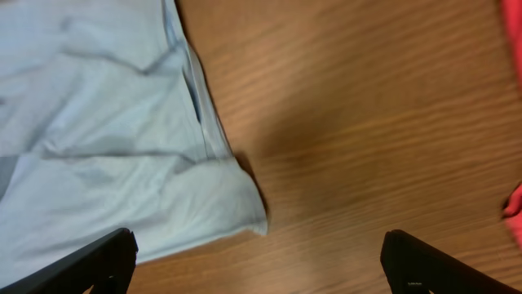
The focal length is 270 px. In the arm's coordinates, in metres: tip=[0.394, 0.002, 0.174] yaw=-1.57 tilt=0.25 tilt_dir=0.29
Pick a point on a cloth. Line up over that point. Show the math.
Cloth: pixel (117, 159)
Going straight down, the gripper lands at: (272, 146)
Gap right in the picture ~ -0.173 m
Gap up in the picture ~ -0.019 m
Picture right, in the arm's axes = (cos(yaw), sin(yaw)) = (cos(-1.57), sin(-1.57)) = (0.001, -1.000)
Picture up, in the arm's axes = (-sin(yaw), cos(yaw)) = (1.000, 0.001)
Move = gap right * picture right + gap up * picture up = -0.173 * (0.001, -1.000) + (-0.019) * (1.000, 0.001) = (-0.019, 0.173) m
New position = tip + move = (0.394, 0.002) + (-0.019, 0.173) = (0.375, 0.175) m
Length of the move = sqrt((-0.019)**2 + 0.173**2) = 0.174 m
Already lined up (within 0.02 m)? 0.174 >= 0.02, so no
